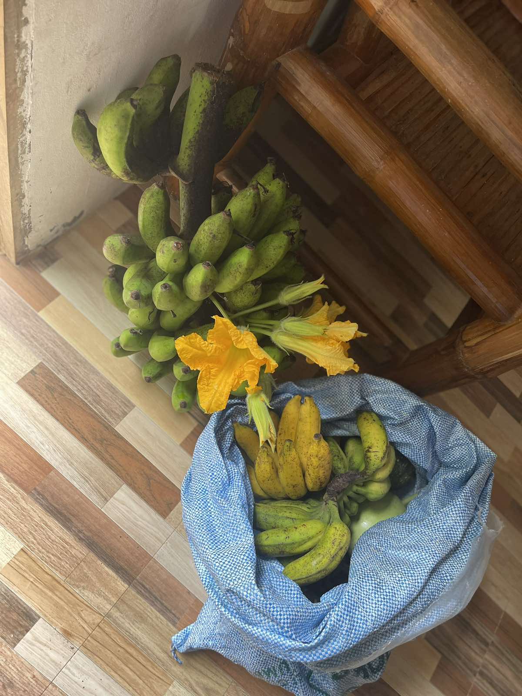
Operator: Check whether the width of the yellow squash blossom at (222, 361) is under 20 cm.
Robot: Yes.
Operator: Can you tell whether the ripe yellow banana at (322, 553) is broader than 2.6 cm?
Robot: Yes.
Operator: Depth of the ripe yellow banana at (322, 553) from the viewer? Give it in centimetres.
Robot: 123 cm.
